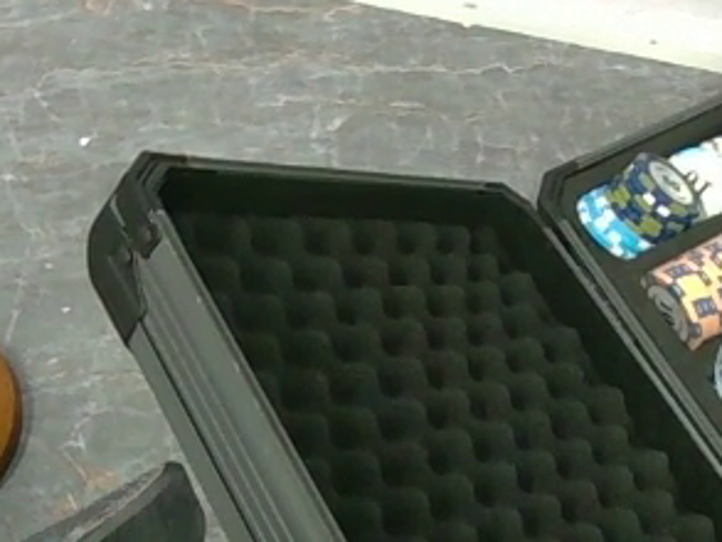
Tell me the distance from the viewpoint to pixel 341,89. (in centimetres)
58.9
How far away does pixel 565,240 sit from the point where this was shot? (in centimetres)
47.9
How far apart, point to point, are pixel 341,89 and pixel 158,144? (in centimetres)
9.9
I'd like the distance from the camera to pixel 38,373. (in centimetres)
51.2
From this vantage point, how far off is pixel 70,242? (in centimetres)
54.7
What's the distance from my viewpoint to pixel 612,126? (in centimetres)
57.3
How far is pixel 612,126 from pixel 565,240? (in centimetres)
12.2
